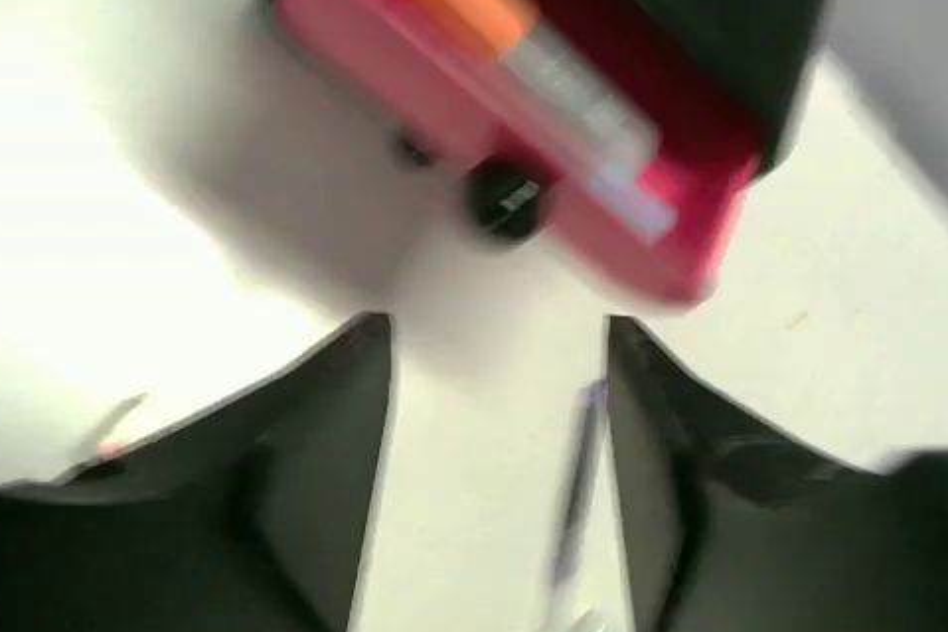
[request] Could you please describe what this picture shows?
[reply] A blurry view past two dark gripper fingers shows a pale surface with a red container holding an orange and grey item, a round black object by the container, and a thin dark pen-like object.
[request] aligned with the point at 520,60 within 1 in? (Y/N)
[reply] N
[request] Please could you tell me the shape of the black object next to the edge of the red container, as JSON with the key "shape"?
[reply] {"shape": "round"}
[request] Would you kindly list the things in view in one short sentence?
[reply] In view are two dark gripper fingers, a red container with an orange and grey item in it, a round black object, and a slim pen-like object on a pale surface.
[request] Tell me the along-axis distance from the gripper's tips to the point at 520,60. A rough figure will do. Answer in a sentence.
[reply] Ignoring sideways offset, the point at 520,60 is ahead of the fingertips along the gripper's axis by 6 in.
